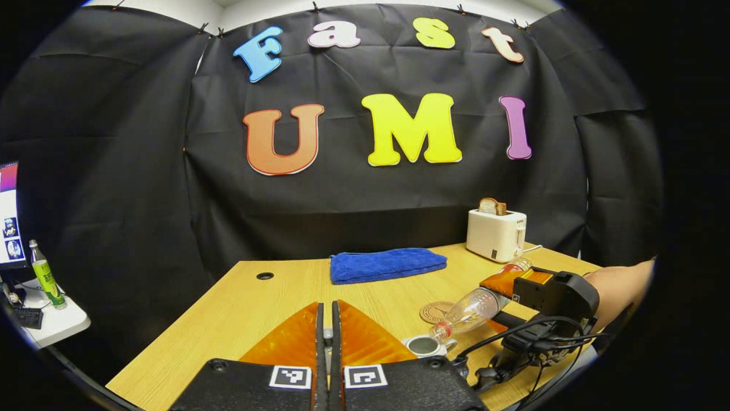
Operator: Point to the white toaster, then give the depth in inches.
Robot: (497, 233), 25 in
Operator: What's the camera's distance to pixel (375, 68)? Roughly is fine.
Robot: 30 in
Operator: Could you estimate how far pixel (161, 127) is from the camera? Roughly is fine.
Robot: 21 in
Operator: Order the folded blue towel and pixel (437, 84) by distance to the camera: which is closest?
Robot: the folded blue towel
